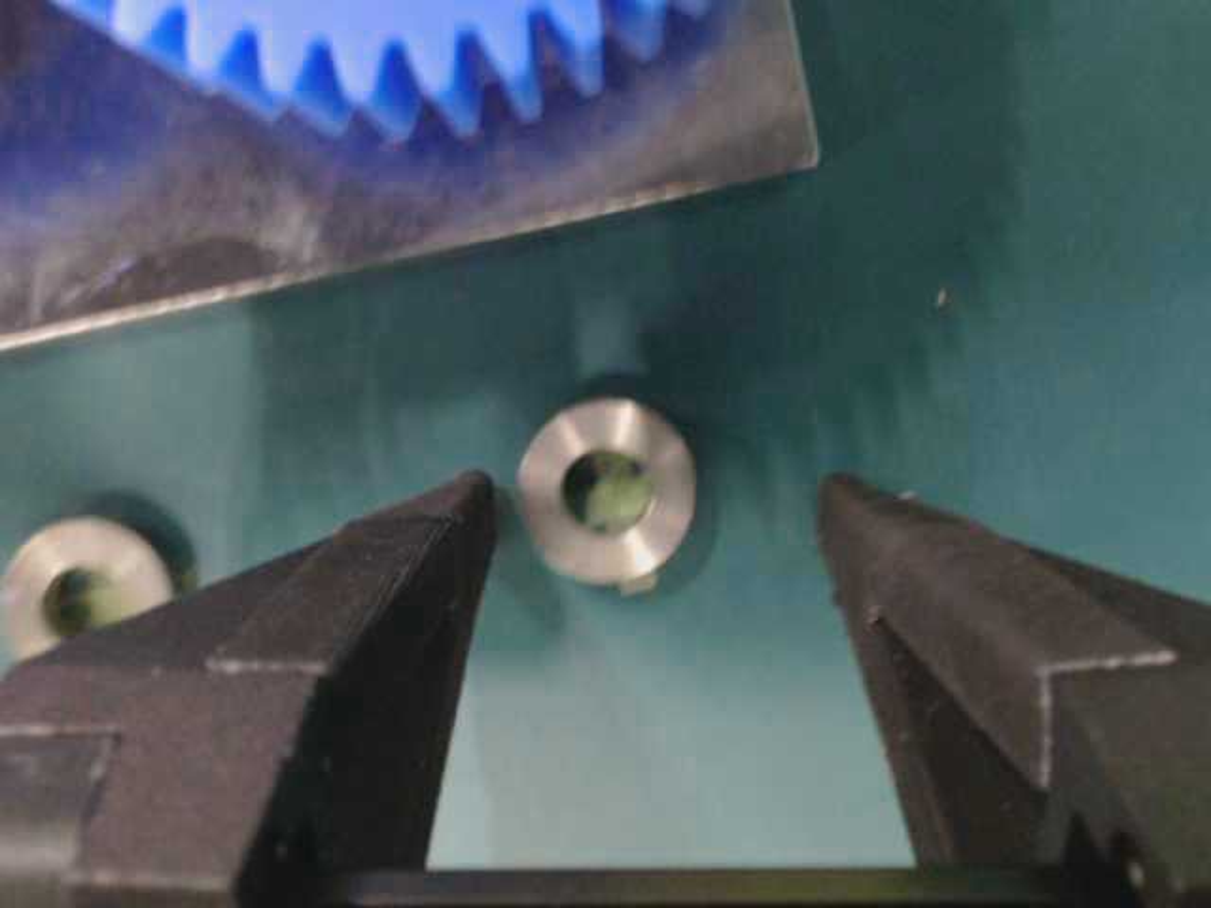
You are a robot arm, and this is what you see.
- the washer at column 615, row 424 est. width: 0.023 metres
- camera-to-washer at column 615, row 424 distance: 0.161 metres
